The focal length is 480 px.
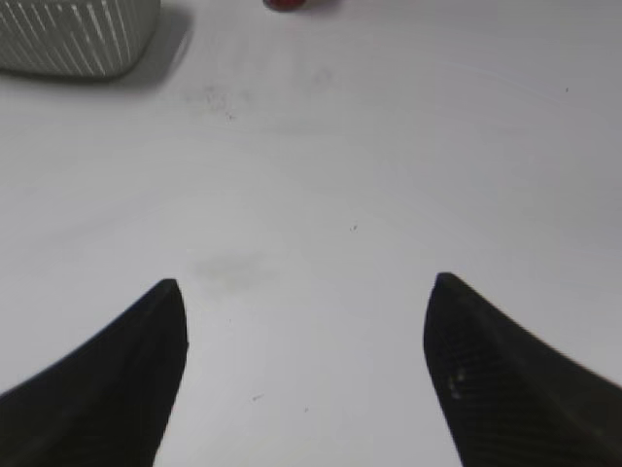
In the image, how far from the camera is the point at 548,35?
0.496m

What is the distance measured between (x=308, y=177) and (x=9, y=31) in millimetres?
280

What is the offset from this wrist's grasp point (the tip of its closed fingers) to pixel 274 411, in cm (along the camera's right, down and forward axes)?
(-2.3, 9.6, 17.8)

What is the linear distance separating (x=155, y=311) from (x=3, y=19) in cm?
41.0

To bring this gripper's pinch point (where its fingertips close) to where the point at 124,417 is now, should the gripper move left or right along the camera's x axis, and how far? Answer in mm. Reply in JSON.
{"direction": "left", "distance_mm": 32}

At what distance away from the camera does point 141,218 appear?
1.235ft

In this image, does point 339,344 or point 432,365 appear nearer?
point 432,365

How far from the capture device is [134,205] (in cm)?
38.3

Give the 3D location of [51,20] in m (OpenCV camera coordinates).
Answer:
(-0.212, -0.157, 0.388)

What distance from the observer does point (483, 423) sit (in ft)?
0.295

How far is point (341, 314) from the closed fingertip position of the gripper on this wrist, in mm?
218

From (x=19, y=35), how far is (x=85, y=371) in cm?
42.7

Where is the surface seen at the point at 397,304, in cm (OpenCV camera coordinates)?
(6.0, 6.2, 33.8)

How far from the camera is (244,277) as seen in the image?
0.349m

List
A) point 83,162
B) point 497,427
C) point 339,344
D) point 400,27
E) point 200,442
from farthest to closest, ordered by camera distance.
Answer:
1. point 400,27
2. point 83,162
3. point 339,344
4. point 200,442
5. point 497,427

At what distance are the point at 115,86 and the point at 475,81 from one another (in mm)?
343

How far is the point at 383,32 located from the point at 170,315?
45.8 cm

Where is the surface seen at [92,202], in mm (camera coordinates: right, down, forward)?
(-176, -10, 384)

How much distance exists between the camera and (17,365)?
31.5 centimetres

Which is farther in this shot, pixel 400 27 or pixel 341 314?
pixel 400 27

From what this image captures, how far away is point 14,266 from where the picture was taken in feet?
1.162

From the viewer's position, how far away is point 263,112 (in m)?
0.438

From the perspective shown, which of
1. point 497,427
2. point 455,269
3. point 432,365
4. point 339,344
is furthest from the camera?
point 455,269

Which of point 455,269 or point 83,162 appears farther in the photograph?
point 83,162

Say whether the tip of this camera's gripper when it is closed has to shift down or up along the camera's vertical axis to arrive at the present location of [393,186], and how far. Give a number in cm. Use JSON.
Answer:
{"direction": "up", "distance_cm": 5.0}

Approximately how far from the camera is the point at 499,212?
14.94 inches

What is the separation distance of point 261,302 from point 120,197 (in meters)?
0.149
